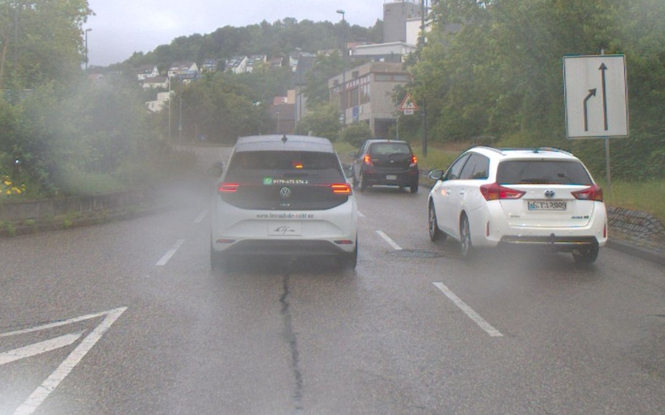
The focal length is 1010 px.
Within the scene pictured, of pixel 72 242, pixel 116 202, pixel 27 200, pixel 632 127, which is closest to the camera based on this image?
pixel 72 242

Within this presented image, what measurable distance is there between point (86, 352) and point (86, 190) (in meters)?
11.1

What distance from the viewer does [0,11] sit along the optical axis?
212ft

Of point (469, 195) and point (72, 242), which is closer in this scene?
point (469, 195)

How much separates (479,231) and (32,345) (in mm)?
6629

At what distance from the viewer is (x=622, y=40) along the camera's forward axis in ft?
75.7

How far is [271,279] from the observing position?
11.2 m

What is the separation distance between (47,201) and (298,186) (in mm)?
6927

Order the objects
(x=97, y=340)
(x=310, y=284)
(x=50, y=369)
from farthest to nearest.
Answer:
(x=310, y=284), (x=97, y=340), (x=50, y=369)

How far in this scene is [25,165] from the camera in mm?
17272

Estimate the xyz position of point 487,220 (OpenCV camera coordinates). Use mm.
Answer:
(1891, 147, 12417)

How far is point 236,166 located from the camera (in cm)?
1127

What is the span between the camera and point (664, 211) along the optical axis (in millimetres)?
15939

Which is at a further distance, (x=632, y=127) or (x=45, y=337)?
(x=632, y=127)

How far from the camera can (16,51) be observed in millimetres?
71048

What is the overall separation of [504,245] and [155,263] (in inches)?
165

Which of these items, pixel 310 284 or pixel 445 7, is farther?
pixel 445 7

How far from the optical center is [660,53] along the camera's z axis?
71.2 feet

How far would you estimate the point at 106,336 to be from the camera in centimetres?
787

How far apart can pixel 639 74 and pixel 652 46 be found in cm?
89

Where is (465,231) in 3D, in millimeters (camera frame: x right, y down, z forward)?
(1773, 301, 13574)

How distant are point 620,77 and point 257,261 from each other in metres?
11.6

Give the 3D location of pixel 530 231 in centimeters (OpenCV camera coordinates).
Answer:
(236, 28, 1215)
